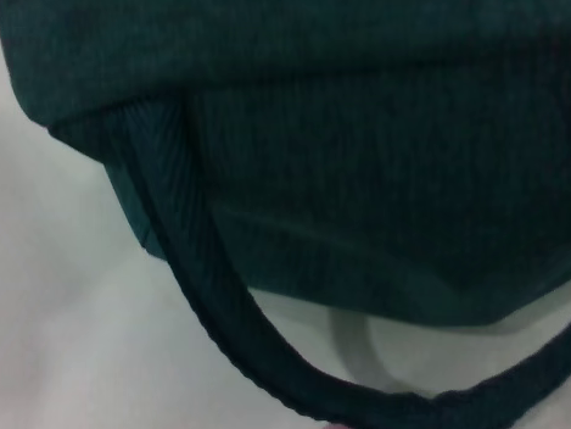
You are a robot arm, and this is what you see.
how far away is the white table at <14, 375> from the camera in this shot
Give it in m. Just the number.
0.347

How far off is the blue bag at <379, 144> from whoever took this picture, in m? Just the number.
0.164

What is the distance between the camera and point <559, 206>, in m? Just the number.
0.168

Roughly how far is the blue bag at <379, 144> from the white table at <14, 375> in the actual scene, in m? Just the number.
0.250

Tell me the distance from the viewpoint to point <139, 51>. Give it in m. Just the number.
0.167

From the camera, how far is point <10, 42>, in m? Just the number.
0.193

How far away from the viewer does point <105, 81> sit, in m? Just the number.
0.171

